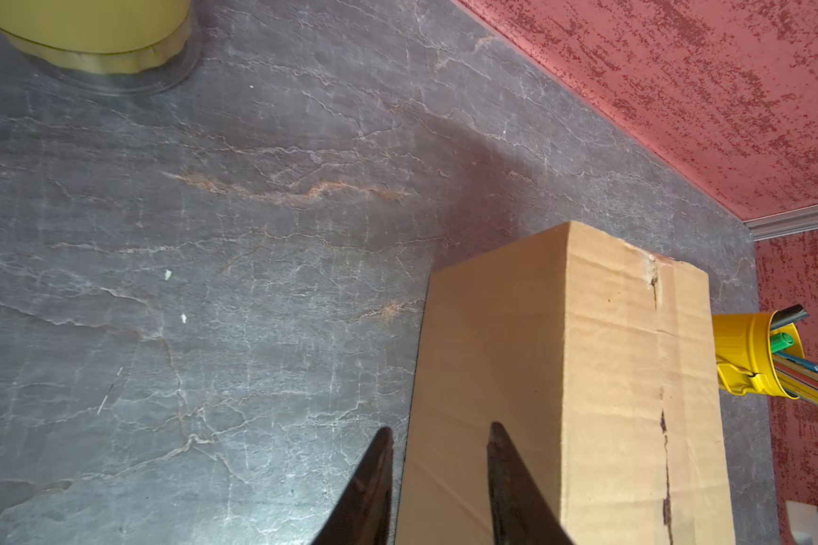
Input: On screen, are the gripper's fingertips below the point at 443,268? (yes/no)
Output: Yes
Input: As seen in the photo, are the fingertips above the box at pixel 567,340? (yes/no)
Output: No
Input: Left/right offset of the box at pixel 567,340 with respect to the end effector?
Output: Right by 58 millimeters
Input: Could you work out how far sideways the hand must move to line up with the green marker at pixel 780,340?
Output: Right by 368 millimeters
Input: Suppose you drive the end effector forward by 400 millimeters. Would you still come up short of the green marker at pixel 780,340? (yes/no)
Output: No
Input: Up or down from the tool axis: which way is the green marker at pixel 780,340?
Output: Down
